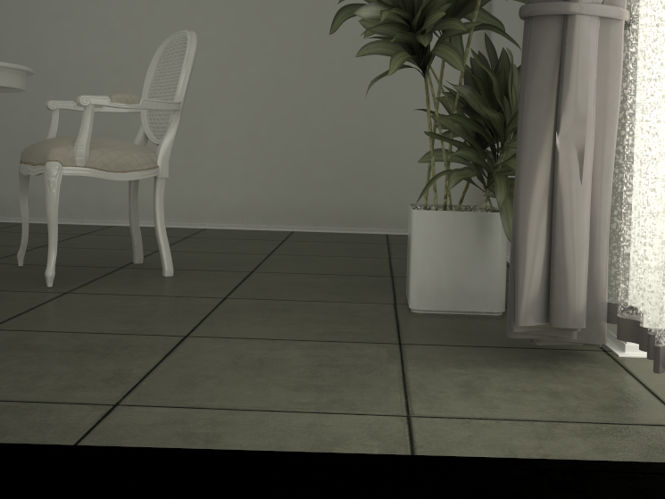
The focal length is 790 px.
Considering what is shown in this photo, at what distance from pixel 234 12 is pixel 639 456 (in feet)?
14.1

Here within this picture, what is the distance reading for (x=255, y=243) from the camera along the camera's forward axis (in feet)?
14.9

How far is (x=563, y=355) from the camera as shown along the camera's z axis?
2202 mm

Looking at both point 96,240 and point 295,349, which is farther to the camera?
point 96,240

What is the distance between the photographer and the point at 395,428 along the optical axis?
161 cm

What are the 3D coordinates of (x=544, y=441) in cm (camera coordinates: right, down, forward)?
(41, 37, 156)

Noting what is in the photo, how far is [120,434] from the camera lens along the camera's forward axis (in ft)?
5.10

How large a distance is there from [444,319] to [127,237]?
261cm

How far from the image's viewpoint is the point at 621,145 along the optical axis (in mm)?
2086

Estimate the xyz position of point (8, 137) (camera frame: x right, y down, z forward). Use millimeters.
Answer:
(-2170, -755, 5296)

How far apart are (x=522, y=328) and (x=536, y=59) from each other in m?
0.70

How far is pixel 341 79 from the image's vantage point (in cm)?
512

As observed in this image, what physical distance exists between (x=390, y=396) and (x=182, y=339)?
737 millimetres

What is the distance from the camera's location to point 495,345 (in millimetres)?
2295

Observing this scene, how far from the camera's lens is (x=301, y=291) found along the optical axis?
3078 millimetres

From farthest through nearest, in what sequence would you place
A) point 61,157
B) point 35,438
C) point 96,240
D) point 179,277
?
1. point 96,240
2. point 179,277
3. point 61,157
4. point 35,438

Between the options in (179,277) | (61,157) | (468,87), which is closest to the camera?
(468,87)

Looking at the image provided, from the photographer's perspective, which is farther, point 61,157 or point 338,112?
point 338,112

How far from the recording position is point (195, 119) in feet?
17.1

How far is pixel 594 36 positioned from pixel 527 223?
51 centimetres

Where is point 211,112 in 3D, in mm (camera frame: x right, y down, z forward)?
(-802, -912, 5200)

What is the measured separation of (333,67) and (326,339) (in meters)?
3.15

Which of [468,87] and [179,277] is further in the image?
[179,277]
